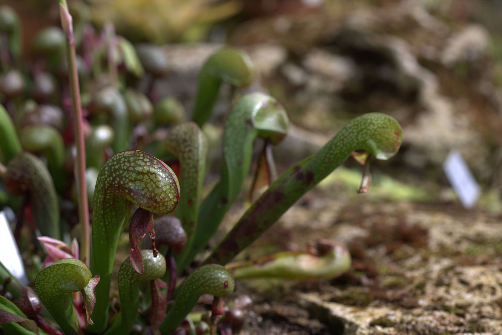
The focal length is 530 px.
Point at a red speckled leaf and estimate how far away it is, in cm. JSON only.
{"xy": [139, 234], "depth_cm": 26.5}
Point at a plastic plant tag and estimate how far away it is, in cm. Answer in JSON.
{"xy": [461, 179], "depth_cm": 60.0}
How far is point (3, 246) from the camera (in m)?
0.34
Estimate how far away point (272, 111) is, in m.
0.36
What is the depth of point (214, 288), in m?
0.30
